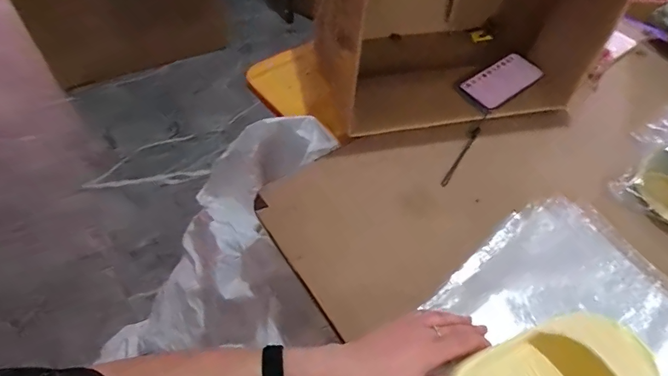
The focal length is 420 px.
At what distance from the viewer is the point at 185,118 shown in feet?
5.608

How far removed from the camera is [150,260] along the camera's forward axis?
131.1cm

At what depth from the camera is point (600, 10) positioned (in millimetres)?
654

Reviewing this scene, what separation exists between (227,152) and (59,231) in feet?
3.129

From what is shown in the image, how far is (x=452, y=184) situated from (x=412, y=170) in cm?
6.6

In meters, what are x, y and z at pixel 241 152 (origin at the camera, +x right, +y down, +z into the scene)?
(-0.162, -0.062, 0.729)

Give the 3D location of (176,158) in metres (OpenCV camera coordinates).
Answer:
(-0.593, -0.110, 1.564)

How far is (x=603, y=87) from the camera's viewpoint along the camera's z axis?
2.744 ft

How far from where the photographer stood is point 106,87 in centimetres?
163.3

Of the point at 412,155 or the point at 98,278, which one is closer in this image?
the point at 412,155

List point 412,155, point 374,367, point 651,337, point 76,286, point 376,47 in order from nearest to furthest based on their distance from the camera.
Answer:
point 374,367 < point 651,337 < point 412,155 < point 376,47 < point 76,286

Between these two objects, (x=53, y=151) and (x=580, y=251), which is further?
(x=53, y=151)

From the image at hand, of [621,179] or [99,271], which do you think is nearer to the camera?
[621,179]

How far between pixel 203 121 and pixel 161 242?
1.902 ft

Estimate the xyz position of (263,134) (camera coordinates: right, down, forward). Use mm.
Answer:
(-122, -92, 714)

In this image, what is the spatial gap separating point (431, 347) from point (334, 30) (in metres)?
0.473

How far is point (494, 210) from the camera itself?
629mm

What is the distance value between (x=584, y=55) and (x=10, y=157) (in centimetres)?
176.7

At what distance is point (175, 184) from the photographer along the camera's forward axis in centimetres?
149.6

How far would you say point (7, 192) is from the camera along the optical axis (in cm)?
141.4

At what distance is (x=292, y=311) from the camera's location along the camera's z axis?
25.72 inches

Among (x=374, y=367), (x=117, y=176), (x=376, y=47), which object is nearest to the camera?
(x=374, y=367)

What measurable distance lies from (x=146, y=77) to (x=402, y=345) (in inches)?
62.96
